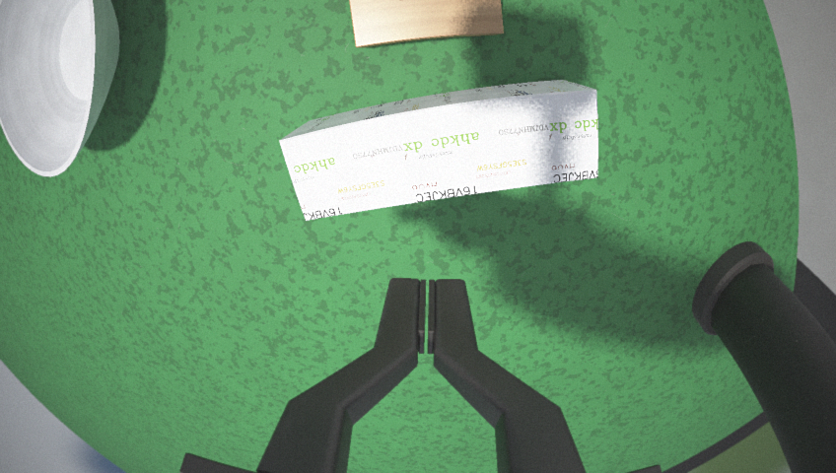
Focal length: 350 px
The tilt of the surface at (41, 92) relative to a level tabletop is 50°.
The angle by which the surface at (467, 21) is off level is 0°.
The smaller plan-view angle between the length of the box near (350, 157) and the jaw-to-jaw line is 11°.
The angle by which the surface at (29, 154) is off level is 68°.
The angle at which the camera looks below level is 60°.
